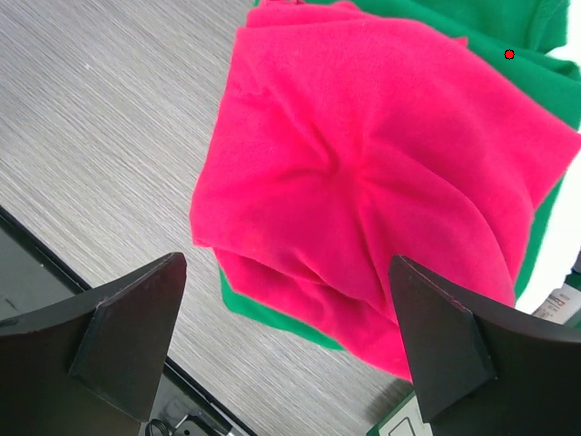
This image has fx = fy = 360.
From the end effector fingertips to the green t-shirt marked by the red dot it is 6 inches.
